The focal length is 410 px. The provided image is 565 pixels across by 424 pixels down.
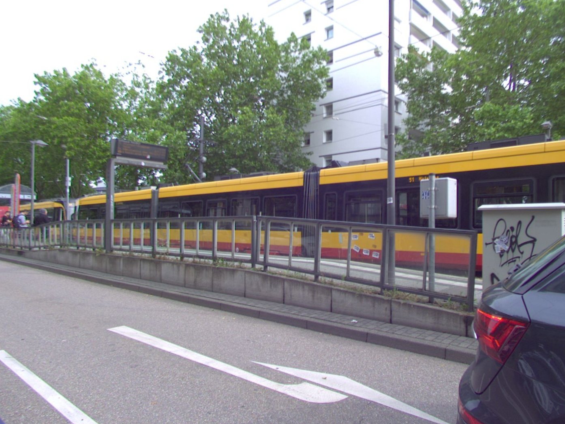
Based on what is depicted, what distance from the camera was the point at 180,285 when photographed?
8.77 meters

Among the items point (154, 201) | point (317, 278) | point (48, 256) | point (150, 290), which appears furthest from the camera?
point (154, 201)

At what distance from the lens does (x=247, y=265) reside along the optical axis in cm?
790

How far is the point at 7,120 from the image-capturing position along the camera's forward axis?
178 feet

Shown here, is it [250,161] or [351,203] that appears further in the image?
[250,161]

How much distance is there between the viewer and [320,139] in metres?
44.3

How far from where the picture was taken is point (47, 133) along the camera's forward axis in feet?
142

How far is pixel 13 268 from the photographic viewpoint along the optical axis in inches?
586

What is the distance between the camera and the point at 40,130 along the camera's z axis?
44.9 m

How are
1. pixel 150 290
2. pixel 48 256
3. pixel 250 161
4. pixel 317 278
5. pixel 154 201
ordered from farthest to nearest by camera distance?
pixel 250 161, pixel 154 201, pixel 48 256, pixel 150 290, pixel 317 278

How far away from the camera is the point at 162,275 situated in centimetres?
934

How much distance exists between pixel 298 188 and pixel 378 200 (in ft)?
9.85

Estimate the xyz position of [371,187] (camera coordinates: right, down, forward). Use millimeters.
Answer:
(2749, -726, 12339)

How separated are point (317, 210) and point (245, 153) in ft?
90.6

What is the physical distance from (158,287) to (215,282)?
177 centimetres

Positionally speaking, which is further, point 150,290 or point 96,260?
point 96,260

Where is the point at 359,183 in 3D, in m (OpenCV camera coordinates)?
(2.44, -0.89, 12.69)

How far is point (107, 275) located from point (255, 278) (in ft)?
19.0

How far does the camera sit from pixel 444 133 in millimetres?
32178

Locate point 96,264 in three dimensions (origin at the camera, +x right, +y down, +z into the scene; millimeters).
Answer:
(-5329, 1481, 12044)

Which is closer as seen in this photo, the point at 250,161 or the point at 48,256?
the point at 48,256

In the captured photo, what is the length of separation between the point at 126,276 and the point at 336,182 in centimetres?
686

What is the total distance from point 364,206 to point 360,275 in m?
6.40
